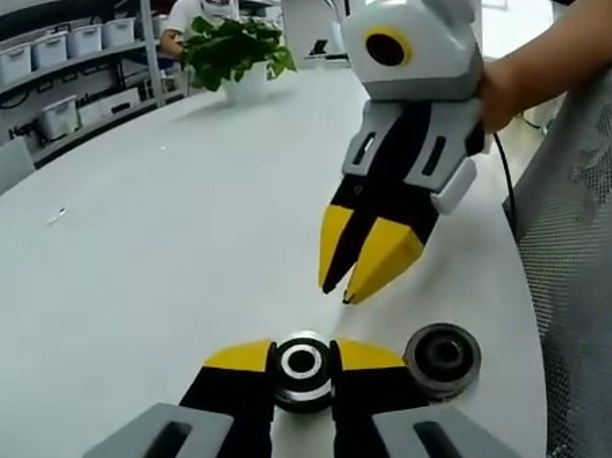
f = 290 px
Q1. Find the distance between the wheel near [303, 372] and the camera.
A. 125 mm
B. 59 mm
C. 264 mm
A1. A

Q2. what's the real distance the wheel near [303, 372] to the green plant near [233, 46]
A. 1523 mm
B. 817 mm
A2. B

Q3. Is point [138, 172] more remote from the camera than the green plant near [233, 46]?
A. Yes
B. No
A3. B

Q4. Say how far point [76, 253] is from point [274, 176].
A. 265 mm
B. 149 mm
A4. A

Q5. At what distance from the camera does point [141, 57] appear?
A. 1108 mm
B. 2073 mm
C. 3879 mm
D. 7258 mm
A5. B

